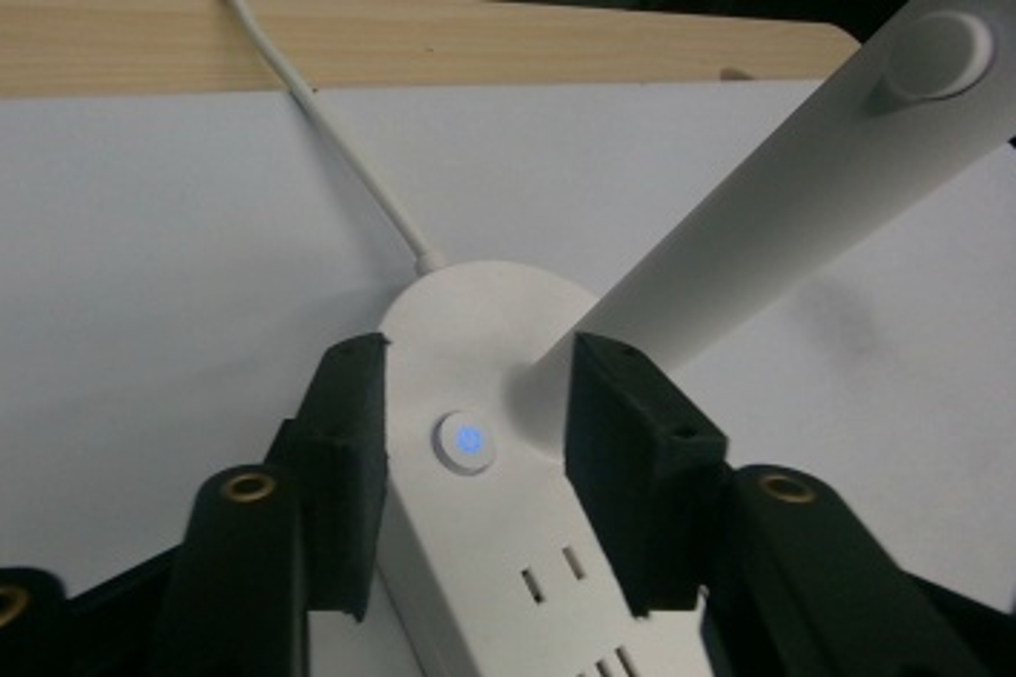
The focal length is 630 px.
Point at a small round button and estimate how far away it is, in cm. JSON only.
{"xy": [460, 431], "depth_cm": 15.2}
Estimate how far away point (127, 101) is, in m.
0.21
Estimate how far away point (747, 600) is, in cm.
6.3
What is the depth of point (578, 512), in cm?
15.4
